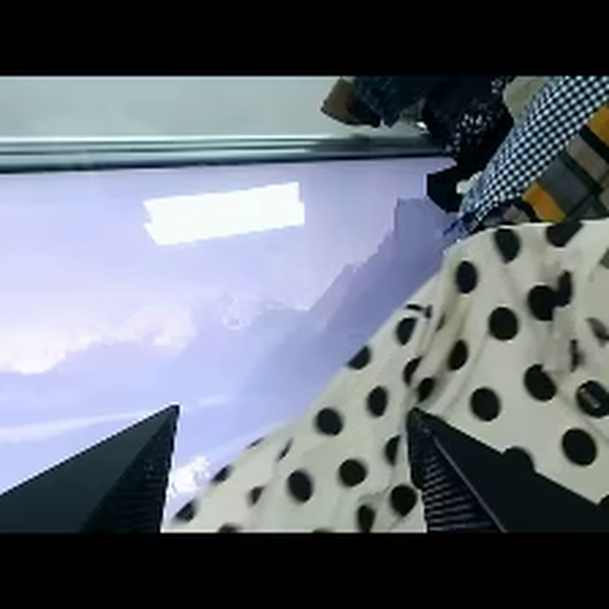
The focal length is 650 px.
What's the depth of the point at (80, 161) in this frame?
approx. 85.9 centimeters
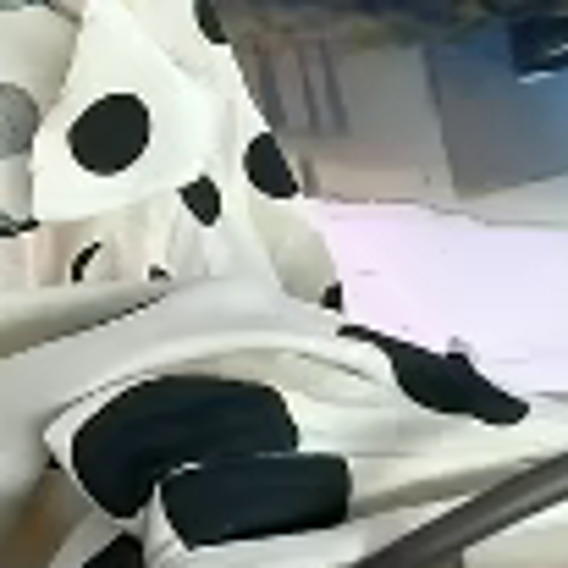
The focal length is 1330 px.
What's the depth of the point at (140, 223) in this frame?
approx. 49.3 centimeters
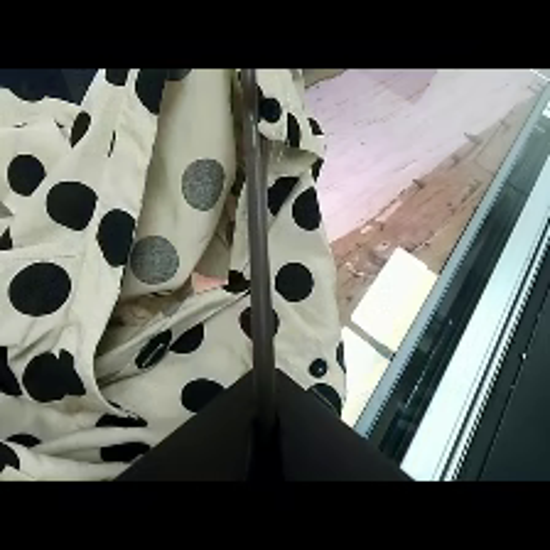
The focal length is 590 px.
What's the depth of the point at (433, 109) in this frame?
approx. 70.1 centimeters
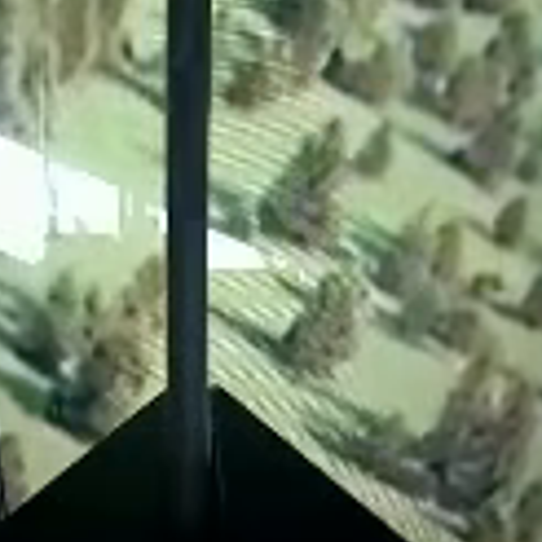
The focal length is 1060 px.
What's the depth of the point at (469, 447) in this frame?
approx. 24.8 centimeters
